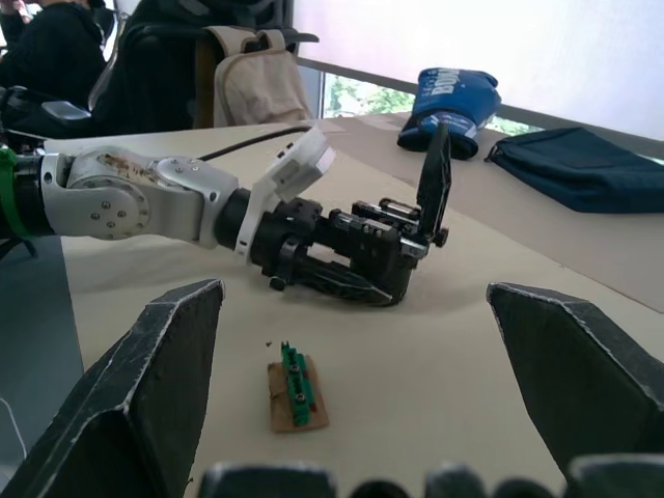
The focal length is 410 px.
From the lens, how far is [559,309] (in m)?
0.077

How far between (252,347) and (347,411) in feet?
0.247

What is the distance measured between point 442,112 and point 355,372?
0.571 meters

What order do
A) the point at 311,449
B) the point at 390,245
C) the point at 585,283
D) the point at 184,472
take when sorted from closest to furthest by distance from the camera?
the point at 184,472, the point at 311,449, the point at 390,245, the point at 585,283

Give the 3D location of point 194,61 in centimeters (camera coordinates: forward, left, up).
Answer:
(94.2, 32.5, 43.3)

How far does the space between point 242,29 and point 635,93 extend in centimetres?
83.6

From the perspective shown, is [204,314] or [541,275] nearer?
[204,314]

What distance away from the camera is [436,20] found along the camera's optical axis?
3.628ft

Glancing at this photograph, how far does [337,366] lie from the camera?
255 mm

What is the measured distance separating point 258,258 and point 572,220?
0.383 m

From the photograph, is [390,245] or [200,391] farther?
[390,245]

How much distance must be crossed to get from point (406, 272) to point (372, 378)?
85 mm

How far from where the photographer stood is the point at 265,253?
29.7 cm

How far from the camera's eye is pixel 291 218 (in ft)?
0.977

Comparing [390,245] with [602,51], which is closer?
[390,245]

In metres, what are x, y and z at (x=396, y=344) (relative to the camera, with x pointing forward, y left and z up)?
(0.276, -0.042, -0.065)

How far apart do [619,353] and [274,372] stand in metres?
0.207

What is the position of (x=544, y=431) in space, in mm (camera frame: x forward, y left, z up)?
(83, -43, -38)

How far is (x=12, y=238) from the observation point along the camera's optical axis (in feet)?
0.935

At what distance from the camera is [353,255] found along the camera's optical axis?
0.990 ft

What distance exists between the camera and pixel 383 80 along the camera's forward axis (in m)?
1.253

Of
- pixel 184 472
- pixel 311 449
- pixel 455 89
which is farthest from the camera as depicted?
pixel 455 89

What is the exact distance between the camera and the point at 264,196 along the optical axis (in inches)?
11.26
